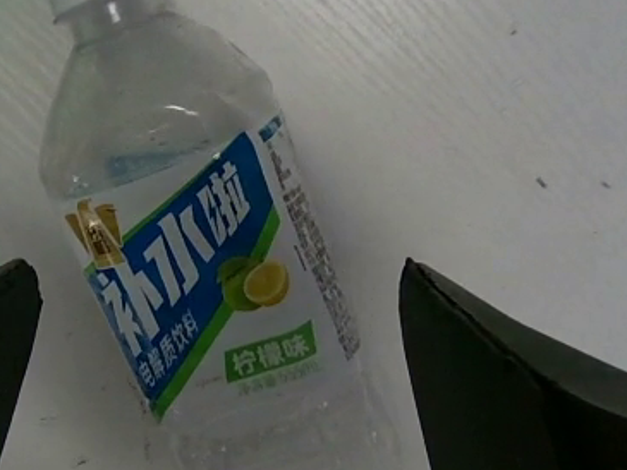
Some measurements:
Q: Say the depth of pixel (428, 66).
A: 21.8 centimetres
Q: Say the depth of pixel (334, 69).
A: 21.5 centimetres
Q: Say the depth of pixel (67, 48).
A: 20.6 centimetres
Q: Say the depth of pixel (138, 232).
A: 15.9 centimetres
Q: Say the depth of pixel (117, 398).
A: 24.7 centimetres
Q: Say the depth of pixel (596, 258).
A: 24.5 centimetres
